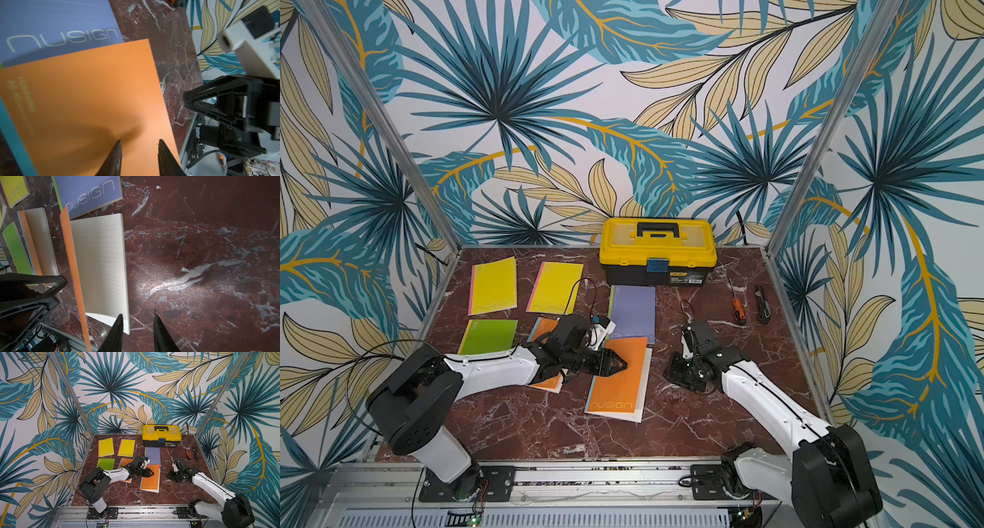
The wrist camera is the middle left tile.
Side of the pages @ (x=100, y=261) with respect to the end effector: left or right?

left

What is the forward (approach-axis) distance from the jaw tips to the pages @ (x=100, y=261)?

0.111 meters

